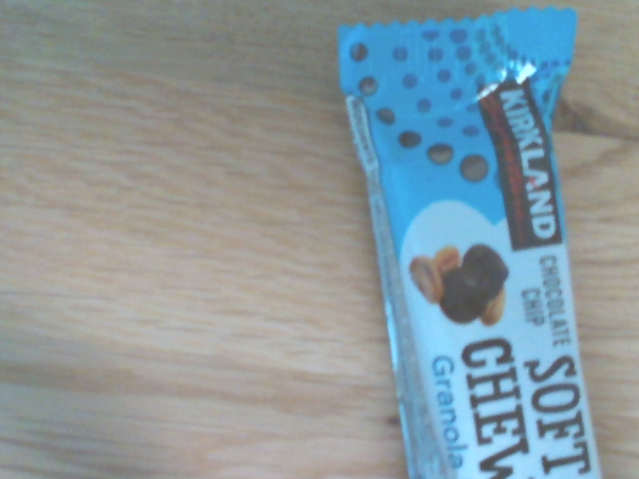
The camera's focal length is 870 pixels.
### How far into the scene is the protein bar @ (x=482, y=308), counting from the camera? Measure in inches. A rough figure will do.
approx. 6 in

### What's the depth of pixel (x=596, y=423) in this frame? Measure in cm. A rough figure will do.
approx. 17 cm

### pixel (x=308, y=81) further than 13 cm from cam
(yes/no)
yes

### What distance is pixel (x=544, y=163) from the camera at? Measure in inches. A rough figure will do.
approx. 6 in

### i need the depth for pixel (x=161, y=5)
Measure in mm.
approx. 168 mm

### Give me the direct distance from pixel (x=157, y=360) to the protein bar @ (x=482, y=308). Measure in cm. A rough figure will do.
approx. 6 cm

